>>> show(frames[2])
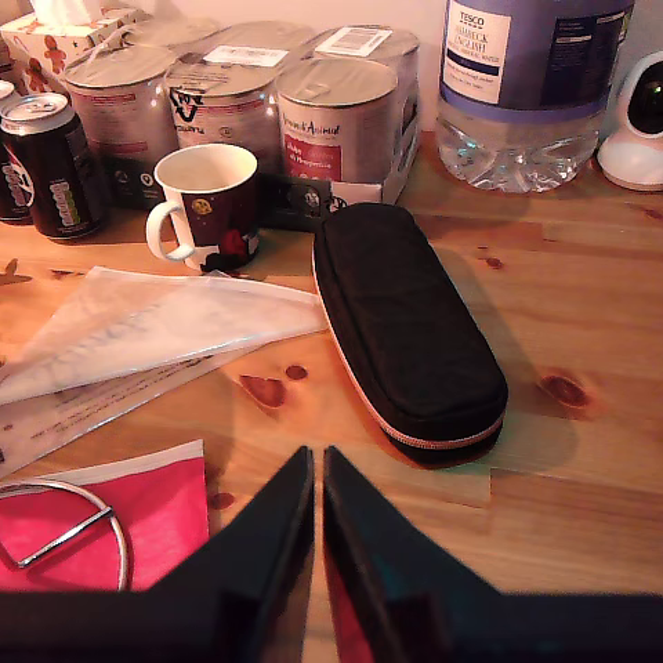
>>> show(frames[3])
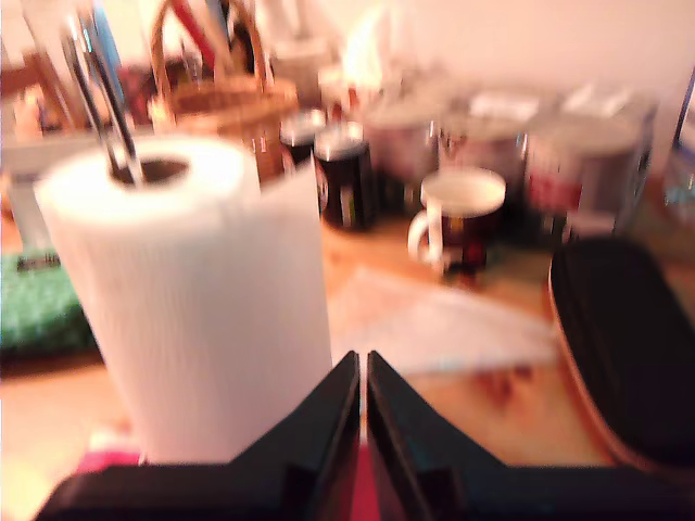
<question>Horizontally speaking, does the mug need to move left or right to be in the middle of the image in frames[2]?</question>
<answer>Right</answer>
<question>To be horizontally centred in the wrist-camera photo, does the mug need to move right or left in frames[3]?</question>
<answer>Left</answer>
